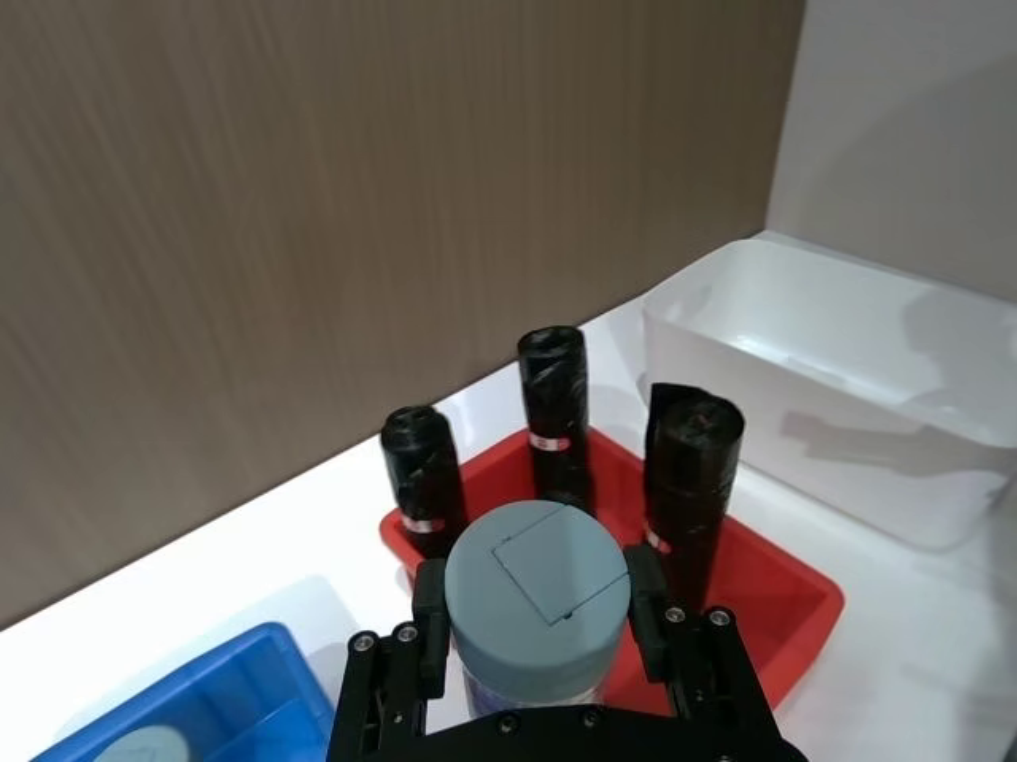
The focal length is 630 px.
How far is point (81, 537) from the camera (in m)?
0.466
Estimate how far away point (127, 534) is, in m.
0.489
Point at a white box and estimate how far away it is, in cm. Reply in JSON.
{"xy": [870, 377], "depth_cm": 60.6}
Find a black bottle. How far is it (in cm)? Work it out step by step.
Location: (418, 445)
Endpoints: (393, 489), (458, 474)
Size in the image = sqrt((458 - 393)^2 + (489 - 474)^2) = 67 px
Actual size ≈ 3.9 cm
Distance from the camera = focal length * actual size / size in the image = 630 * 3.9 / 67 = 36.7 cm
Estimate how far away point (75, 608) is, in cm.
46.6
